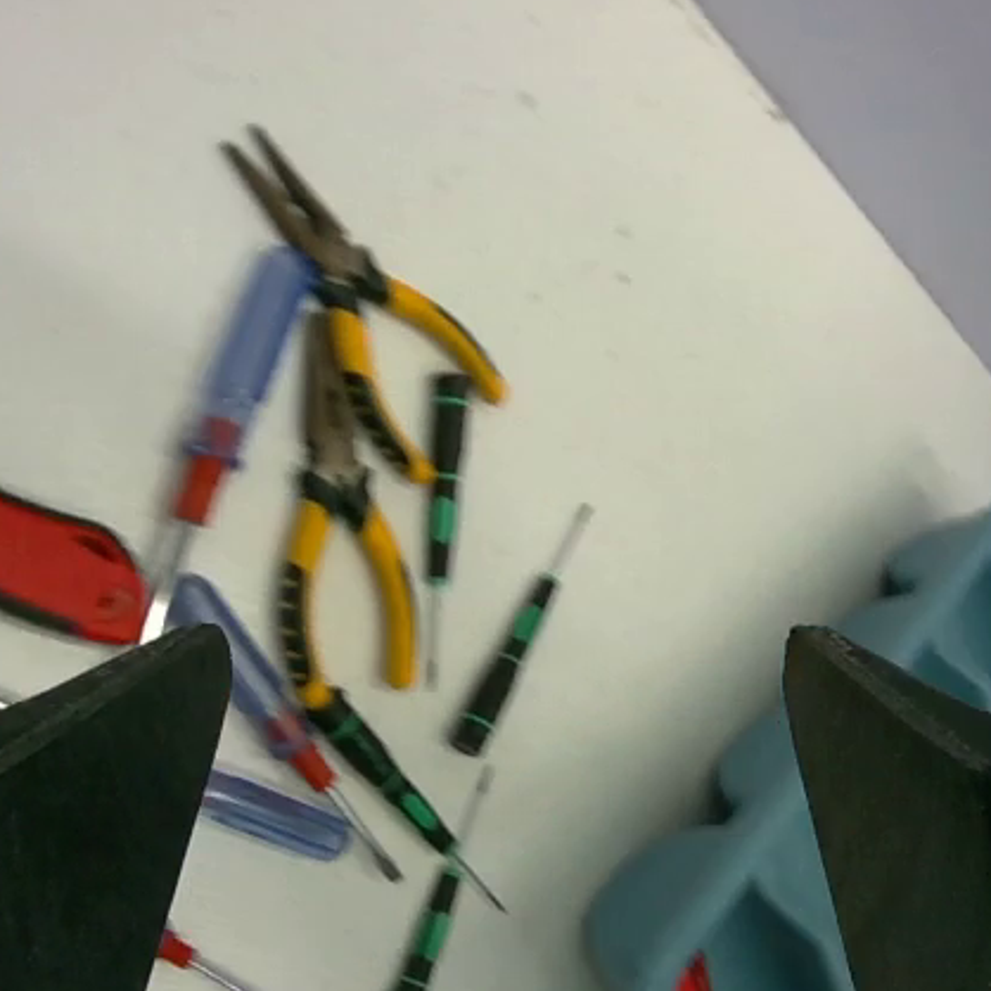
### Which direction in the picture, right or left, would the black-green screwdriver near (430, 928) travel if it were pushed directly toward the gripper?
Right

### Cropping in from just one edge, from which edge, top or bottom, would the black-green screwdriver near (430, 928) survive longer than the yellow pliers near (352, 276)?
Top

